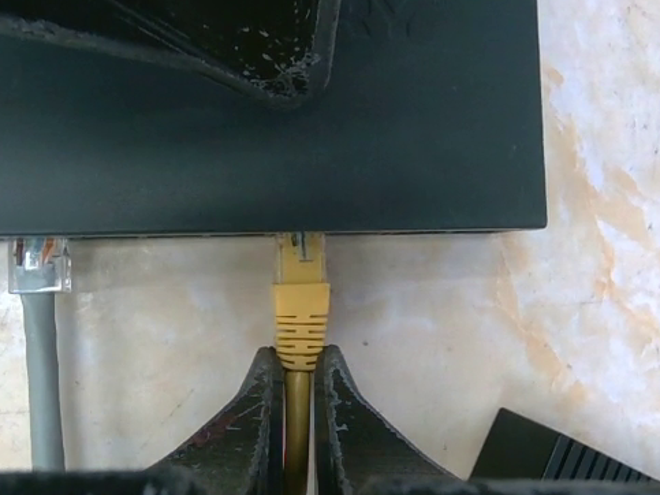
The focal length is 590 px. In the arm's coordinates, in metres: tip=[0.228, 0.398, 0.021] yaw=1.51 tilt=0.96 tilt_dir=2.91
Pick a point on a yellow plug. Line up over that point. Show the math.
Yellow plug: pixel (301, 302)
Going straight down, the gripper lands at: (299, 356)
Error right in the image ≈ -0.004 m
Error up in the image ≈ 0.014 m
Image right, in the arm's axes = (cos(yaw), sin(yaw)) = (cos(1.51), sin(1.51)) = (0.061, 0.998)
Image up, in the arm's axes = (-sin(yaw), cos(yaw)) = (-0.998, 0.061)
Move = error right × image right + error up × image up = -0.004 × (0.061, 0.998) + 0.014 × (-0.998, 0.061) = (-0.014, -0.003) m
Goal = tip + move = (0.228, 0.398) + (-0.014, -0.003) = (0.214, 0.395) m
Length of the move = √((-0.014)² + (-0.003)²) = 0.014 m
Already lined up (within 0.02 m)? 0.014 < 0.02, so yes
